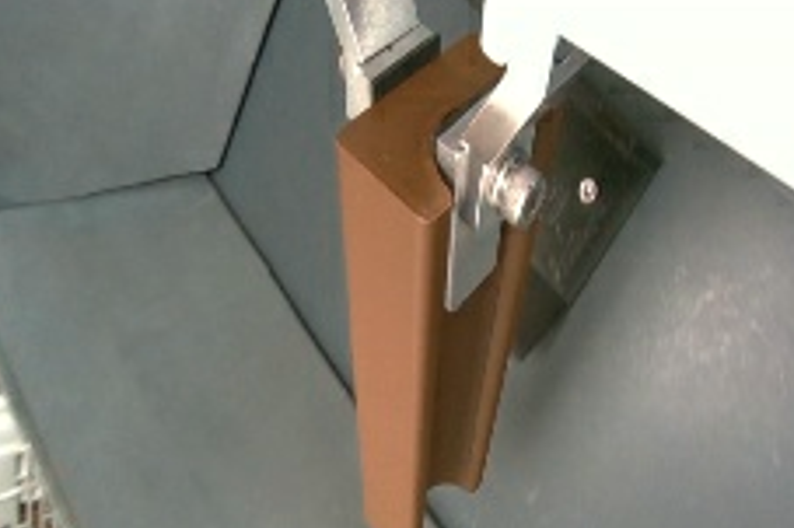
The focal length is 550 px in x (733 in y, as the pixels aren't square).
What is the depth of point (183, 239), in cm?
46.6
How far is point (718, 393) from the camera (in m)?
0.286
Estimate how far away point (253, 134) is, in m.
0.459
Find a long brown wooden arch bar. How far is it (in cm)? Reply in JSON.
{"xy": [428, 375], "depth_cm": 14.1}
